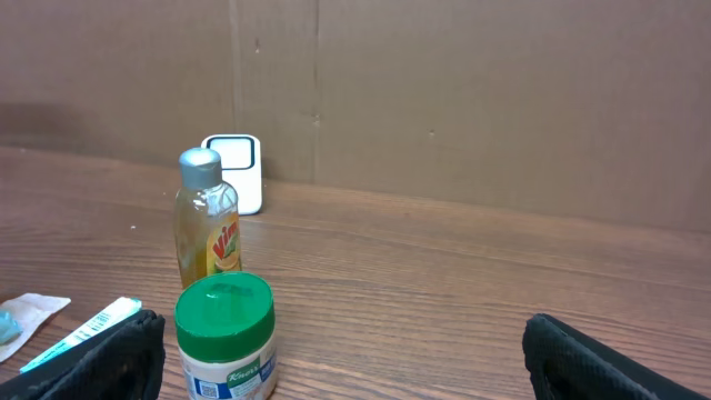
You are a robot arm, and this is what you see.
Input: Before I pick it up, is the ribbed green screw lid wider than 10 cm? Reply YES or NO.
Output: NO
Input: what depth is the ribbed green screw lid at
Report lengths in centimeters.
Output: 24.6 cm
